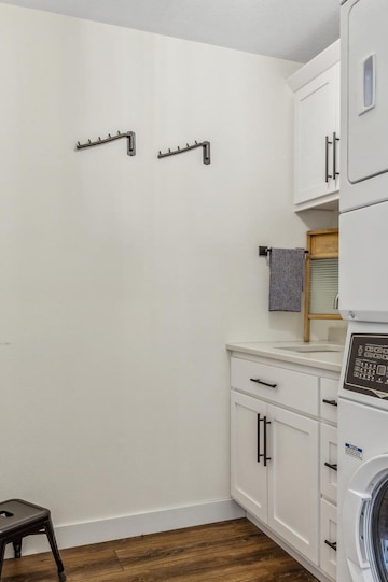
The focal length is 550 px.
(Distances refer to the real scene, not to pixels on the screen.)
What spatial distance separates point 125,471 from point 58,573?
530 millimetres

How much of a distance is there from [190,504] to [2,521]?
96 cm

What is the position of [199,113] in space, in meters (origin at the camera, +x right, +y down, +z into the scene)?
(0.04, -0.88, 2.81)

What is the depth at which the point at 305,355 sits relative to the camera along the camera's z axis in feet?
7.32

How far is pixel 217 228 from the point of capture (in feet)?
9.26

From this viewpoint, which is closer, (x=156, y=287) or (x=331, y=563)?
(x=331, y=563)

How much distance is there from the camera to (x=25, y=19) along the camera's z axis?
8.26 ft

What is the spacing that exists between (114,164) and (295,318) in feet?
4.04

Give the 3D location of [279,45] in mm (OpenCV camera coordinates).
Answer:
(437, -1230, 2815)

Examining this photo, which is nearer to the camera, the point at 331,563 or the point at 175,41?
the point at 331,563

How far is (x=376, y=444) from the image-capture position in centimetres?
125

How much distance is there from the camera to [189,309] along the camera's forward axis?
275 centimetres

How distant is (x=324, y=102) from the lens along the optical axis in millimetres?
2631

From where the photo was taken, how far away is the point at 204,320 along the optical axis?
2776 mm

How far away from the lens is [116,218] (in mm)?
2632

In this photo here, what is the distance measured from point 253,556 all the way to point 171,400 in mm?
817

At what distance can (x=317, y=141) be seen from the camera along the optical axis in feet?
8.86

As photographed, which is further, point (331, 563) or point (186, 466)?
point (186, 466)

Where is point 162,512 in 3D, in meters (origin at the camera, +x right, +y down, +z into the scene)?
(-0.16, 1.10, 2.65)

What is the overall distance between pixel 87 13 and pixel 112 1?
16 centimetres

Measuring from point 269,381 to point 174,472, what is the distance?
0.74m
